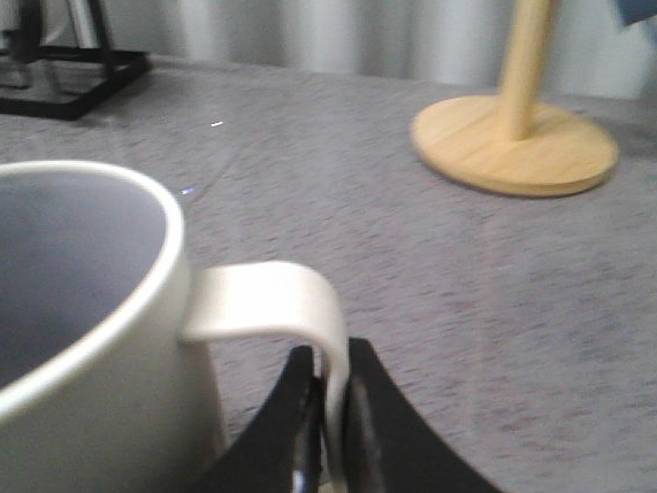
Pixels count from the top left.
**Depth to the wooden mug tree located at [521, 140], please. Measure in cm.**
37.5cm.

**Say the depth of pixel [433, 471]. Measure in cm.**
7.0cm.

**What is the distance between the camera and pixel [128, 400]? Measure in cm.**
7.6cm.

